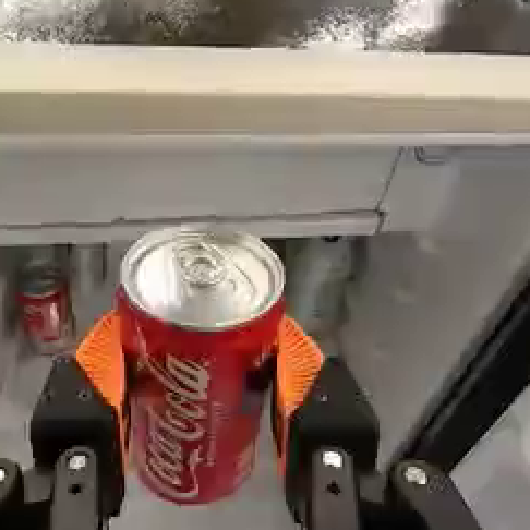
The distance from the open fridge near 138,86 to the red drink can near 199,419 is 15.1 cm.
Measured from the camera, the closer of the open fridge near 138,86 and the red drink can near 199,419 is the red drink can.
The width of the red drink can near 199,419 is 3.4 cm.
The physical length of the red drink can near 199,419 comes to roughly 8.2 cm.
